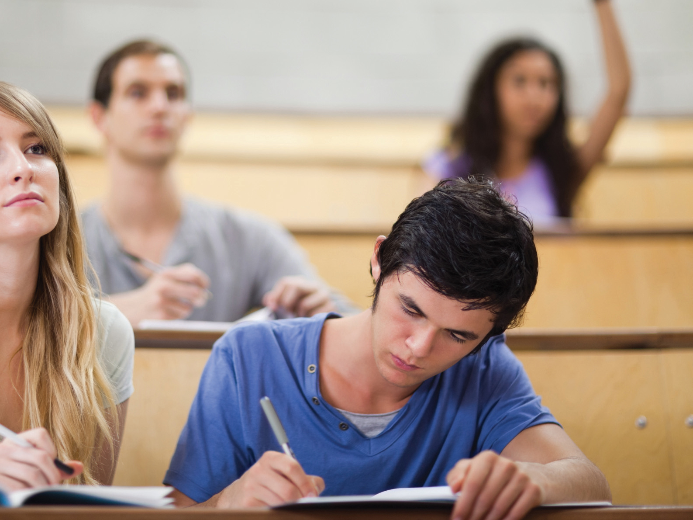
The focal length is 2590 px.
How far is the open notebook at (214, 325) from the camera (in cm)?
300.5
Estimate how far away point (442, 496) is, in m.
2.545
